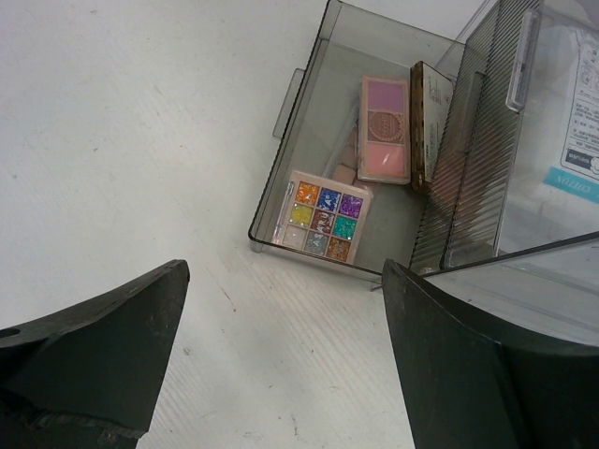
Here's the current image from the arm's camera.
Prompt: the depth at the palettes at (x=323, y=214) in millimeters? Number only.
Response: 308

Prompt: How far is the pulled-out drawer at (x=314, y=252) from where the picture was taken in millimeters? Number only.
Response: 309

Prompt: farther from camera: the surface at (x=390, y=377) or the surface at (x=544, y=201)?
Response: surface at (x=390, y=377)

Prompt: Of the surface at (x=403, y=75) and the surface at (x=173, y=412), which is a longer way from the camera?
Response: surface at (x=403, y=75)

